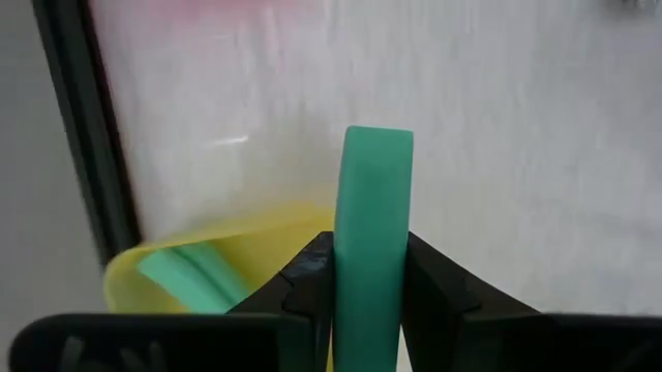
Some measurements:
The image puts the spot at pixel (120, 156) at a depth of 8.5 inches.
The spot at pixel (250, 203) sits 8.9 inches from the camera.
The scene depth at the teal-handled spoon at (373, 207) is 3.2 inches.
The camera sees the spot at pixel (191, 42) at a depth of 8.2 inches.
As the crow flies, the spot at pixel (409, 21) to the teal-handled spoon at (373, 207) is 7.1 inches.
